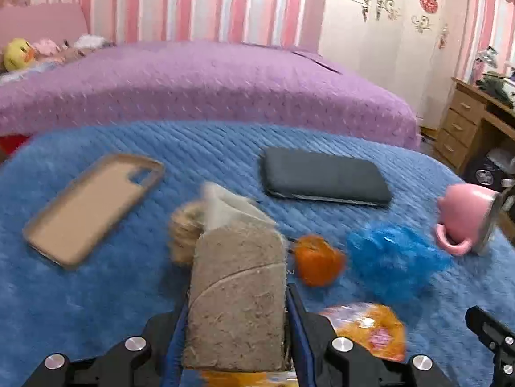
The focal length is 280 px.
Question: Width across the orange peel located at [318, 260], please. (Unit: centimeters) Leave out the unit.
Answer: 4.1

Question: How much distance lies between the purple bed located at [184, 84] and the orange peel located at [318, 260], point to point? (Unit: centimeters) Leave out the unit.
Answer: 79.8

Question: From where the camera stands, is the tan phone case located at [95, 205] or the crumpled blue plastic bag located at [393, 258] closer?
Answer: crumpled blue plastic bag

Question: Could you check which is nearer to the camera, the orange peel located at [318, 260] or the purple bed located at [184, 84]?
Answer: orange peel

